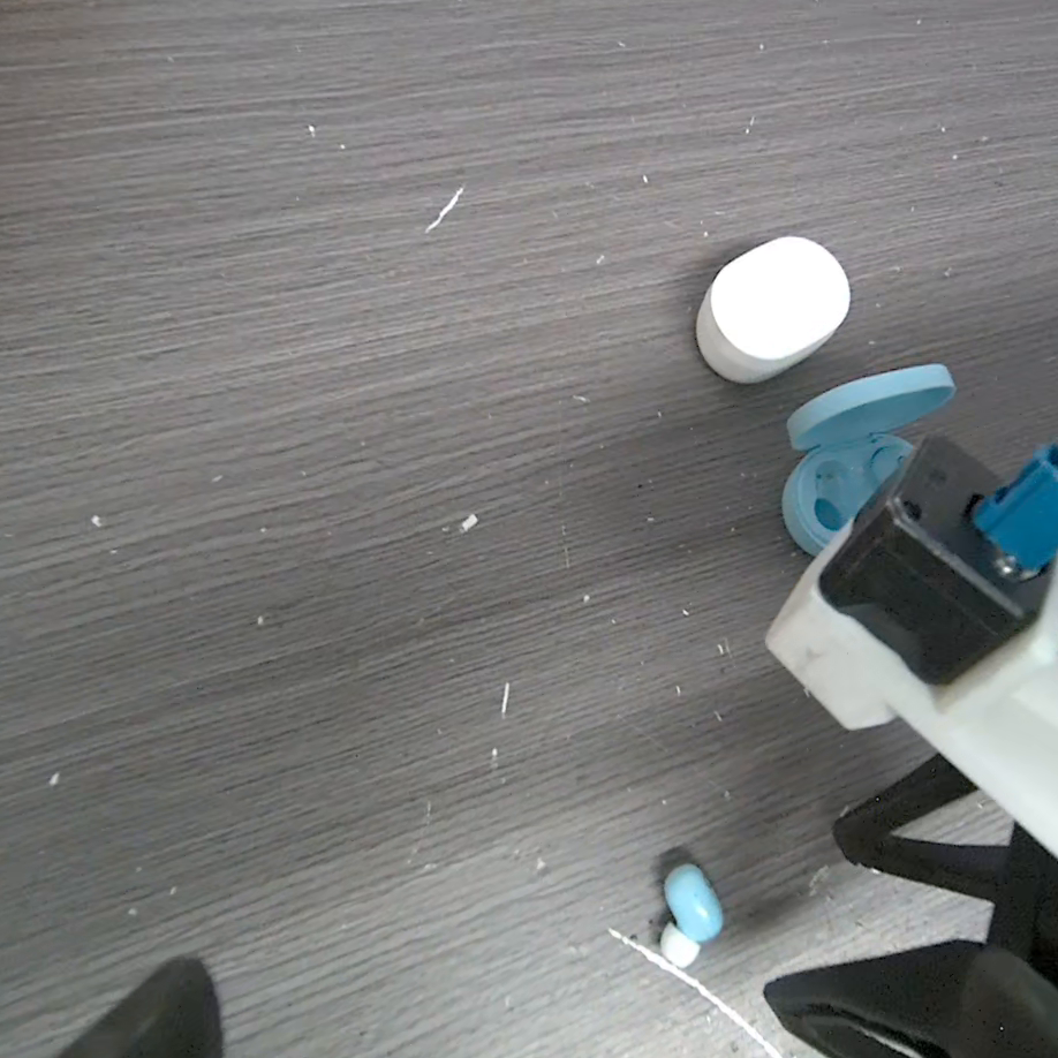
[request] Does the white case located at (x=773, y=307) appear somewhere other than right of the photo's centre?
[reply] No
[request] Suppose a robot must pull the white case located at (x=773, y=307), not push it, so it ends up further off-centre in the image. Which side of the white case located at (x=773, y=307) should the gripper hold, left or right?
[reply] Right
